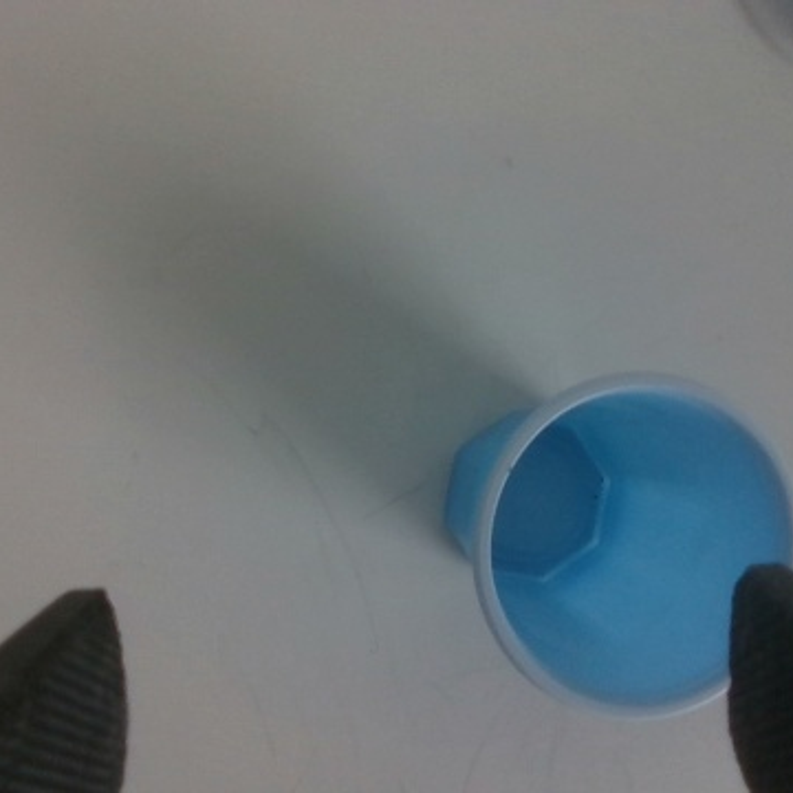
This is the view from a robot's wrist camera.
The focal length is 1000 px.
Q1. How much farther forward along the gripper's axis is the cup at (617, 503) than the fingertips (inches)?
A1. 5.8 inches from the fingertips.

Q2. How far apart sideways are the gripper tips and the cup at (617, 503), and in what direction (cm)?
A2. Should be 5.7 centimetres right.

